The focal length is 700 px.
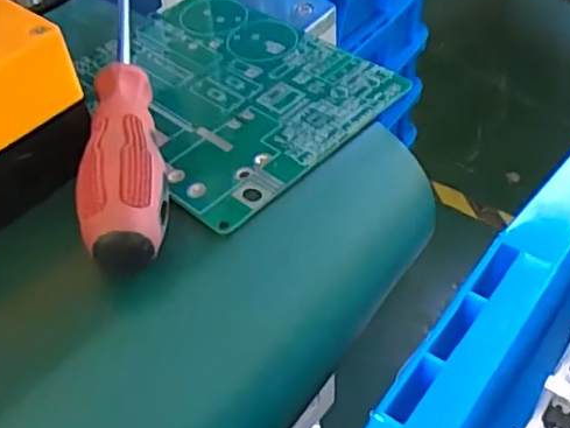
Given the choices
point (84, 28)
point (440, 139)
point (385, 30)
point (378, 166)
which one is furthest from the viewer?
point (440, 139)

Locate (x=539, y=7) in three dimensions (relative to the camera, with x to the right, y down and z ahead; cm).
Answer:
(61.1, -49.6, 167.4)

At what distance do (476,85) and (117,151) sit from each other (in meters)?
1.719

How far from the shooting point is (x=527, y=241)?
0.331 m

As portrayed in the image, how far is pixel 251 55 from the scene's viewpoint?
34.7 cm

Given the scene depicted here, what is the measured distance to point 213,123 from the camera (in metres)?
0.314

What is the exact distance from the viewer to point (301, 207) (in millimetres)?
284

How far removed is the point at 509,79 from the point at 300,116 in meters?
1.607

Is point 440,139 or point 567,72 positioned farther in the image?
point 440,139

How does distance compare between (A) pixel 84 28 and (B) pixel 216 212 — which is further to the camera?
(A) pixel 84 28

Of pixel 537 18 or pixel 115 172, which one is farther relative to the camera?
pixel 537 18

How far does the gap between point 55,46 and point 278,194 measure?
0.101 metres

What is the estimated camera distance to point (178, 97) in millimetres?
330

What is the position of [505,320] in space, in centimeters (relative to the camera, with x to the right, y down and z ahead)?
(9.7, 4.7, 30.6)

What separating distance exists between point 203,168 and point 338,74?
3.42 inches

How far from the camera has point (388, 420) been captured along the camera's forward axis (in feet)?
0.902

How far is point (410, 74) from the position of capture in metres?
1.195

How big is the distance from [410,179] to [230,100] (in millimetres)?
91

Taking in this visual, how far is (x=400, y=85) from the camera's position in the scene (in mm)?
322

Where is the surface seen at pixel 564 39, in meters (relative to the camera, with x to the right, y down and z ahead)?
(0.668, -0.418, 1.662)

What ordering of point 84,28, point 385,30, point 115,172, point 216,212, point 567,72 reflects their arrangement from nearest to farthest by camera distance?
point 115,172 → point 216,212 → point 84,28 → point 385,30 → point 567,72

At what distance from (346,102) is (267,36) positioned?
67mm

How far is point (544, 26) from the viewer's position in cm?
168.5
